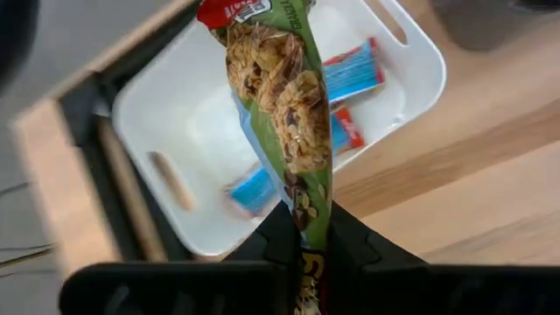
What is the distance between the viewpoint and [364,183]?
0.794ft

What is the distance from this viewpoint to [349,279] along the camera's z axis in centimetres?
6.3

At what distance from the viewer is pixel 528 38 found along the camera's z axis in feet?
0.671

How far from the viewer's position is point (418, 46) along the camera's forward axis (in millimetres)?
160

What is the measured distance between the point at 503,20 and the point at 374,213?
0.175m

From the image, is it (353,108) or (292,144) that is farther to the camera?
(353,108)

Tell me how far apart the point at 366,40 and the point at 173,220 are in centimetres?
19.7

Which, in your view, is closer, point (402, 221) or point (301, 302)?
point (301, 302)

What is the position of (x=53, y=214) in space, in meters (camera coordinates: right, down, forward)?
(-0.290, 0.069, 0.357)

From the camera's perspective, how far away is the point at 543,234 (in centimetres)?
20.4

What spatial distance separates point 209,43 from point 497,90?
218mm

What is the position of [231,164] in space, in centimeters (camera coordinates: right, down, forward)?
(-4.9, 0.4, 27.4)

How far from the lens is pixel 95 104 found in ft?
0.988

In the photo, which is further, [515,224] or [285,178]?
[515,224]

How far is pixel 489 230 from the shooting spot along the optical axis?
0.703 ft

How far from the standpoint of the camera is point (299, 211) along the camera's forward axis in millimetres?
78

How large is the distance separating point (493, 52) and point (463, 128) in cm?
5.9

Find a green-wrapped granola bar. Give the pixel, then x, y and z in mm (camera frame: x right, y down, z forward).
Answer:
[289,114], at (2, -13, 79)
